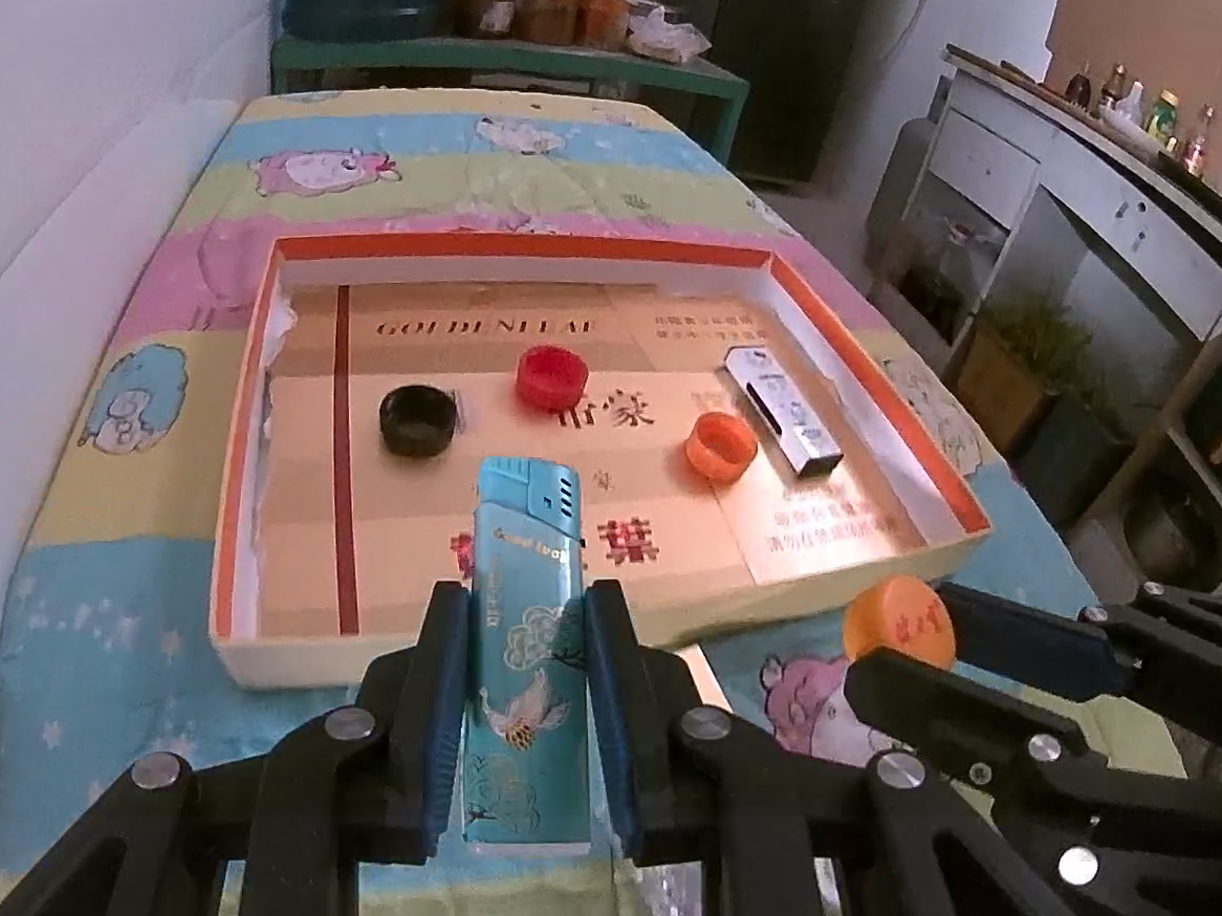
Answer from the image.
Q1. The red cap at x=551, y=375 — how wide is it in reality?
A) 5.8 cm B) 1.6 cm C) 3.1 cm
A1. C) 3.1 cm

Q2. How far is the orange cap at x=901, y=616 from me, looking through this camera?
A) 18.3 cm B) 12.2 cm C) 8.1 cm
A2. B) 12.2 cm

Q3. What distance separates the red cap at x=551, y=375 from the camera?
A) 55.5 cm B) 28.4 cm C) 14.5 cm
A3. B) 28.4 cm

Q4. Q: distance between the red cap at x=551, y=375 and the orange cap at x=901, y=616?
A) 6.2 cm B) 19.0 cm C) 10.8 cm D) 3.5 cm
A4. B) 19.0 cm

